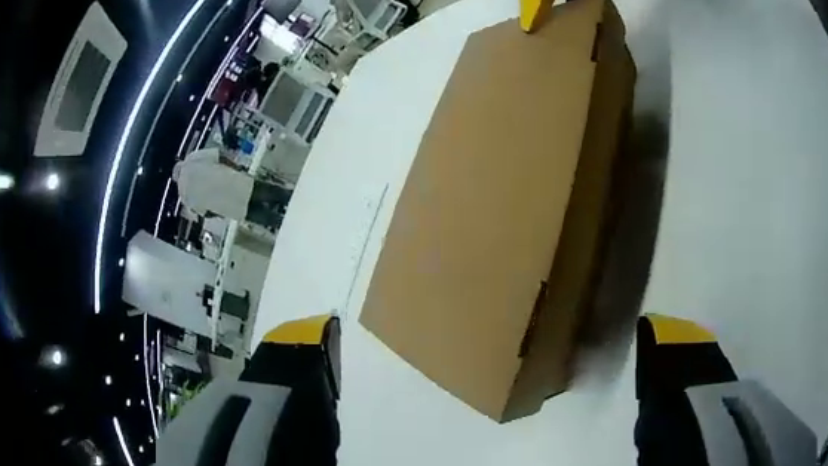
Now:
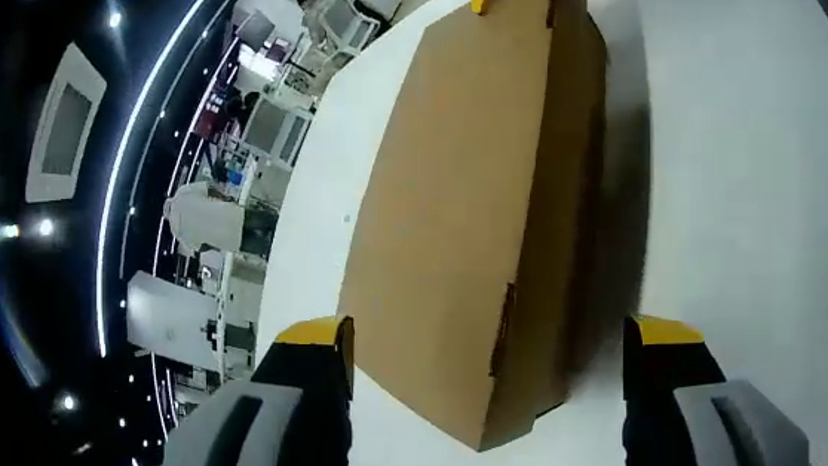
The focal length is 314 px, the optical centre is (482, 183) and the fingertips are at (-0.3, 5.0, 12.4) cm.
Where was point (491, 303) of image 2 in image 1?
[521, 296]
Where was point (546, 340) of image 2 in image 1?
[561, 332]
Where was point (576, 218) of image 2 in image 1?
[599, 221]
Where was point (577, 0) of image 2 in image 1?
[618, 32]
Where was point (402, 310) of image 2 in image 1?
[440, 299]
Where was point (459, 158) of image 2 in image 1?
[504, 169]
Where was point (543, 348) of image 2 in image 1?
[558, 338]
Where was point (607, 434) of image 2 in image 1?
[616, 426]
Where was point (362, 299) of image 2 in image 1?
[394, 284]
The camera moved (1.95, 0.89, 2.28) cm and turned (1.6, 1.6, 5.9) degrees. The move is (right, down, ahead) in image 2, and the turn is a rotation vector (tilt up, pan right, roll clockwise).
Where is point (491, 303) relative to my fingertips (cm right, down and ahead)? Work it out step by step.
In image 1: (521, 296)
Lens distortion: too large to triangulate
Depth ≈ 12.2 cm
Right of the camera ≈ 0.3 cm
Down from the camera ≈ 4.9 cm
Offset = (right, down, depth) − fingertips = (0.3, 4.9, 12.2) − (-0.3, 5.0, 12.4) = (0.6, -0.1, -0.2) cm
Between the fingers? yes
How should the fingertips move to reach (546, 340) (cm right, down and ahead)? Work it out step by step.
In image 1: (561, 332)
Lens distortion: too large to triangulate
Depth ≈ 13.3 cm
Right of the camera ≈ 3.0 cm
Down from the camera ≈ 7.4 cm
Offset = (right, down, depth) − fingertips = (3.0, 7.4, 13.3) − (-0.3, 5.0, 12.4) = (3.3, 2.4, 0.9) cm
Between the fingers? no
